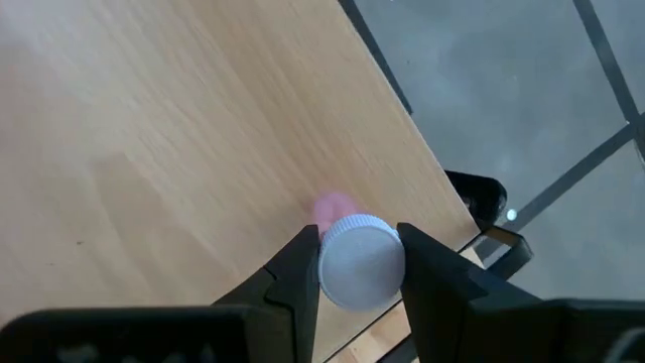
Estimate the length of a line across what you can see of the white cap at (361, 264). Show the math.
Real span: about 2.7 cm
Endpoints: (361, 214), (361, 310)
Span in pixels = 310 - 214 = 96 px
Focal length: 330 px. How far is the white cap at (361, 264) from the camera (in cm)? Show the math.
Distance from the camera = focal length * real span / span in pixels = 330 * 2.7 / 96 = 9.3 cm
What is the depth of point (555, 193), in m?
1.379
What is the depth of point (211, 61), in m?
0.142
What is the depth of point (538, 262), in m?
1.393
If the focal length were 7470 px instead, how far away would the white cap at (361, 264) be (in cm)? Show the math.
Distance from the camera = focal length * real span / span in pixels = 7470 * 2.7 / 96 = 210.1 cm
